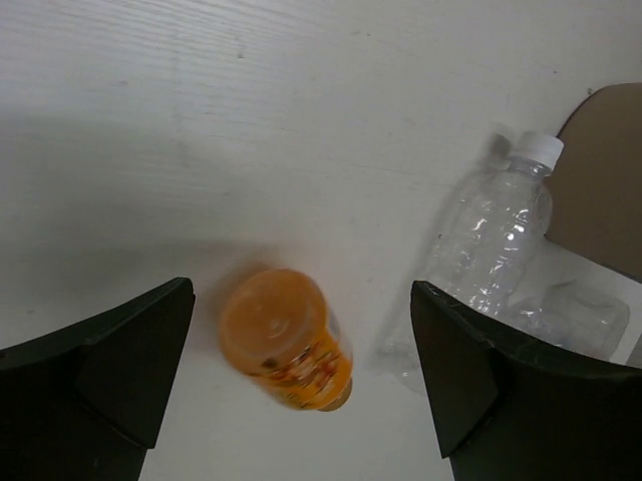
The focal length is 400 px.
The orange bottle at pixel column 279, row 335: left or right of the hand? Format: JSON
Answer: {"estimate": "left"}
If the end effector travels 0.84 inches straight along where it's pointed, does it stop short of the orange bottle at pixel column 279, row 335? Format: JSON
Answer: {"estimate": false}
